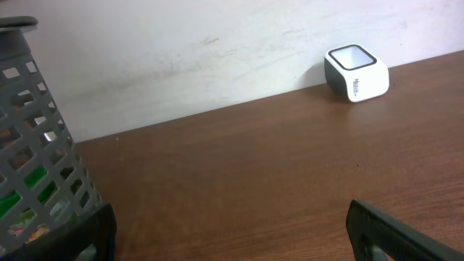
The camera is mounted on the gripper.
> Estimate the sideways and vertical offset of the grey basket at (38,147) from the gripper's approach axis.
left 19.3cm, down 4.4cm
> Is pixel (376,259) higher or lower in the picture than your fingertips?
lower
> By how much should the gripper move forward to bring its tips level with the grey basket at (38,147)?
13.0cm
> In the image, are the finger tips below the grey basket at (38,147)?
yes
